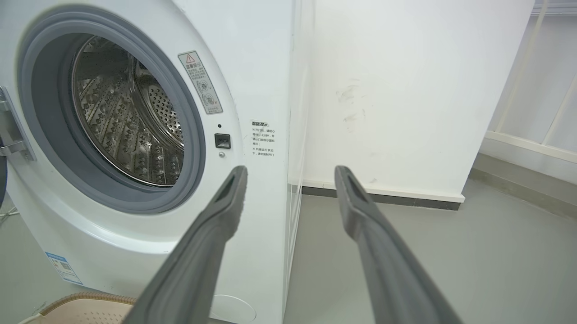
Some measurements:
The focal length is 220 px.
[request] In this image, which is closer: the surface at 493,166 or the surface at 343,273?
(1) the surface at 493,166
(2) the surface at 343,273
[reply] 2
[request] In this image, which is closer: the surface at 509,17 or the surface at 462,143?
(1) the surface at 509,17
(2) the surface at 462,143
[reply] 1
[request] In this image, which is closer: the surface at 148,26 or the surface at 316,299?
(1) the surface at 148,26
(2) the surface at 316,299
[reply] 1
